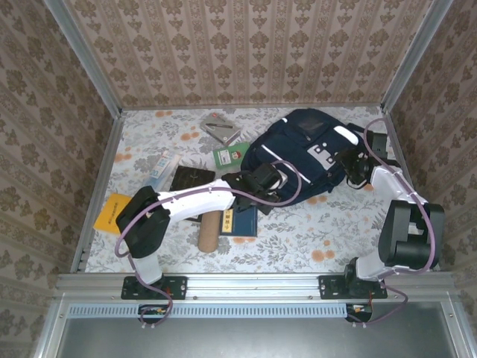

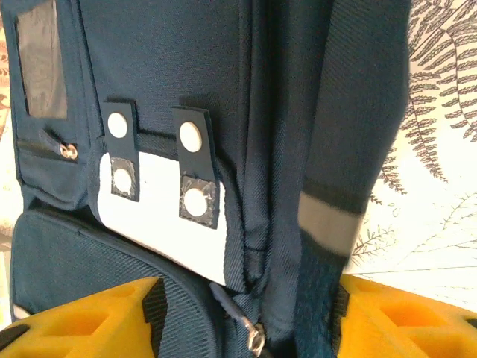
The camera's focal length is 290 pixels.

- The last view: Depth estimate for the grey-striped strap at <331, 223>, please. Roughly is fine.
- about 3 in
